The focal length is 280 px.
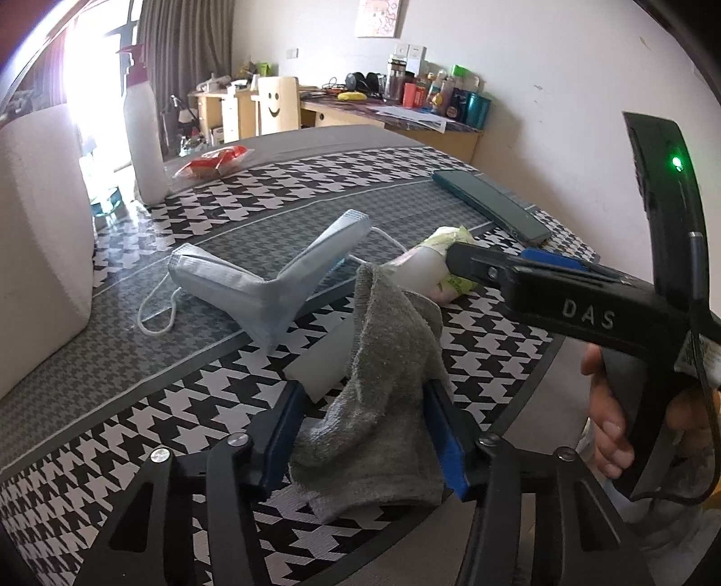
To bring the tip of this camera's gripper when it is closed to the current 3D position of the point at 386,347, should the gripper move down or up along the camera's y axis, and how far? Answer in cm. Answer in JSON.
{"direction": "up", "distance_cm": 2.3}

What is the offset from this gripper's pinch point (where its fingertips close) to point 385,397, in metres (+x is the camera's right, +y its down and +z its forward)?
(0.009, -0.005, -0.033)

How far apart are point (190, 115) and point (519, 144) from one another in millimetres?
2930

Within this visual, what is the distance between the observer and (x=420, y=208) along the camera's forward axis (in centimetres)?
27.1

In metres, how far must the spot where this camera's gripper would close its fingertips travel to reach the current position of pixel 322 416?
0.02

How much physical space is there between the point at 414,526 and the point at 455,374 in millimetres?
86

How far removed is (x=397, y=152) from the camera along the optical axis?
397mm

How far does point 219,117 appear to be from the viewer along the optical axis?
1708 mm

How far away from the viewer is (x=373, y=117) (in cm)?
61.0

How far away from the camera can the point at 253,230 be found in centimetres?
21.1

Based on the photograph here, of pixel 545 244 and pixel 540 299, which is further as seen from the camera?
pixel 545 244

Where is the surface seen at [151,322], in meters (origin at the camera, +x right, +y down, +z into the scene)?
(-0.136, 0.006, 0.141)

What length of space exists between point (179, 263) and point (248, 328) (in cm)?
5.7

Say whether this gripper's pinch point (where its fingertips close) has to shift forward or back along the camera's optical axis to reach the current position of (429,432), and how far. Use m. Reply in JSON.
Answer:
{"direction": "back", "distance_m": 0.031}

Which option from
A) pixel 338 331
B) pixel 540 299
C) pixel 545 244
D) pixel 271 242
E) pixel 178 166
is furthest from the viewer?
pixel 178 166

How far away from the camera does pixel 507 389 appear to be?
0.15 metres

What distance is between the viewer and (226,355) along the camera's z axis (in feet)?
0.45

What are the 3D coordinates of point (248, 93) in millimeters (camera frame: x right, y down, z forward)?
(-675, -1300, 1148)

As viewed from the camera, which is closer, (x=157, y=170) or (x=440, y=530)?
(x=440, y=530)

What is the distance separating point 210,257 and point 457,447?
13.8 cm

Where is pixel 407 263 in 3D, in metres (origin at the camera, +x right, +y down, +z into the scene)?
(0.026, -0.028, 0.155)

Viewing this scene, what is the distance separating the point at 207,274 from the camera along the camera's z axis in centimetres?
12.1

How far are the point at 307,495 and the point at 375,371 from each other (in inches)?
2.39

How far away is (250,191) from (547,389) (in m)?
0.32

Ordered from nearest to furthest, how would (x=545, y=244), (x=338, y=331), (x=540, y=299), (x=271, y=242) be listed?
(x=540, y=299) < (x=338, y=331) < (x=271, y=242) < (x=545, y=244)

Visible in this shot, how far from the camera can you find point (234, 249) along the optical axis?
0.19 meters
